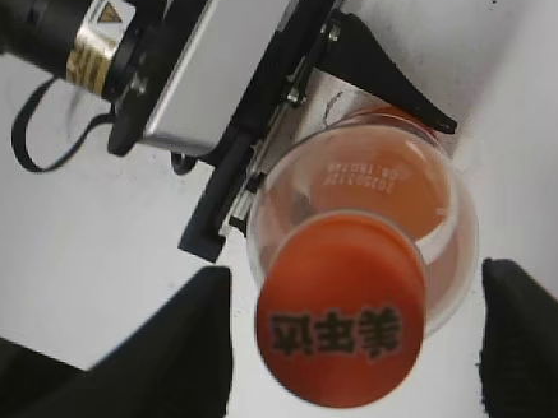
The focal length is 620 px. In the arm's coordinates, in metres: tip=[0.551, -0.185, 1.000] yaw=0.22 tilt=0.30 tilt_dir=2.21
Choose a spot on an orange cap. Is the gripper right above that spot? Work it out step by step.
Orange cap: at (339, 325)
Going straight down, the gripper lands at: (358, 313)
Error right in the picture ≈ -0.001 m
Error up in the picture ≈ 0.005 m
Picture right, in the arm's axes = (cos(yaw), sin(yaw)) = (cos(0.22), sin(0.22)) = (0.976, 0.218)
Picture up, in the arm's axes = (-sin(yaw), cos(yaw)) = (-0.218, 0.976)
Move = error right × picture right + error up × picture up = -0.001 × (0.976, 0.218) + 0.005 × (-0.218, 0.976) = (-0.002, 0.005) m
Goal = tip + move = (0.551, -0.185) + (-0.002, 0.005) = (0.549, -0.180) m
Length of the move = √((-0.002)² + 0.005²) = 0.005 m
Lined up (within 0.02 m)? 0.005 < 0.02, so yes
